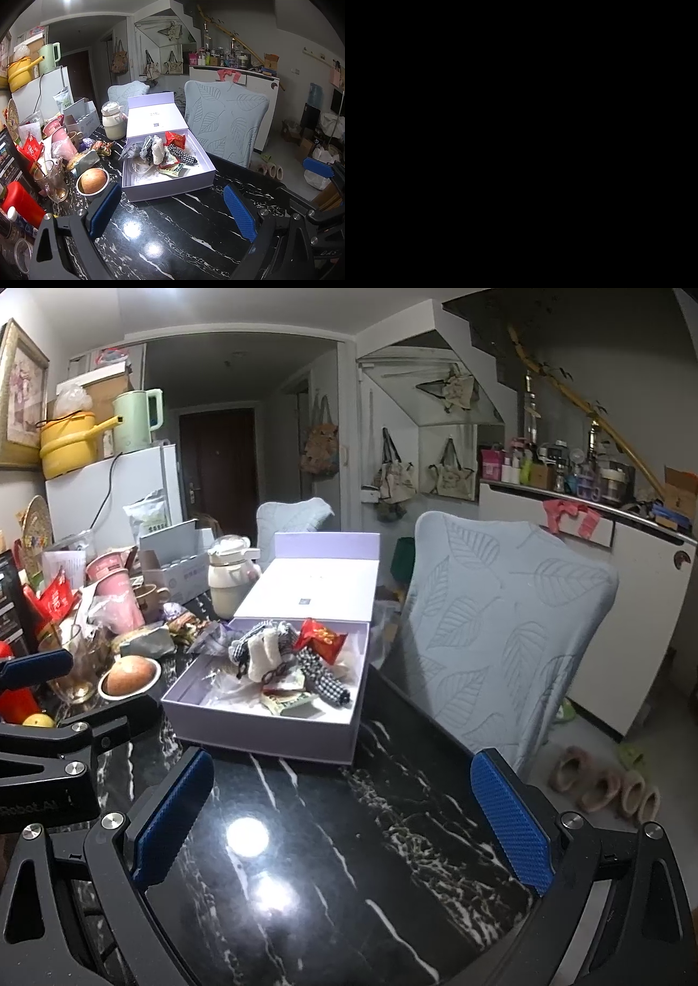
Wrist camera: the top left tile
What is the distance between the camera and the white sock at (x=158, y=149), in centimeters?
34.7 centimeters
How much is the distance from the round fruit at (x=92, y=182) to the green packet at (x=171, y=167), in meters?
0.215 meters
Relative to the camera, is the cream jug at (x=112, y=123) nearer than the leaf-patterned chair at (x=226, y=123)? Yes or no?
Yes
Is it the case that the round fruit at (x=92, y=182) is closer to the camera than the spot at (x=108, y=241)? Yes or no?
No
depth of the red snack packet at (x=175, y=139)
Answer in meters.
0.407 meters
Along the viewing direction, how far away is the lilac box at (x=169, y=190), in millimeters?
297 millimeters
